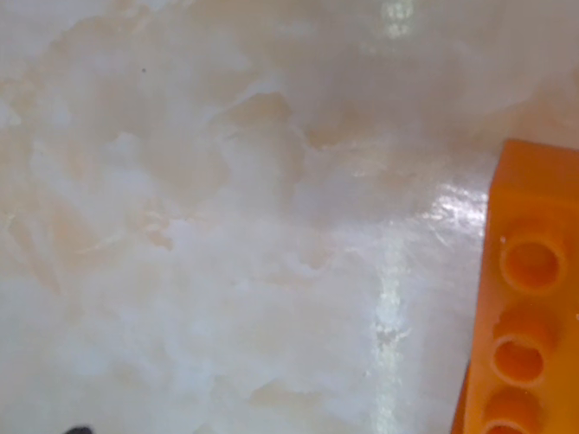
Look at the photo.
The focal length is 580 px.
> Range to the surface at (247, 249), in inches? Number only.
5.4
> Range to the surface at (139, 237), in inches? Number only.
5.9
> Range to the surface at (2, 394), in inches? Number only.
8.1
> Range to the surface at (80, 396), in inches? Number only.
7.4
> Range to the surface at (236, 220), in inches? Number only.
5.3
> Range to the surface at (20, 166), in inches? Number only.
6.2
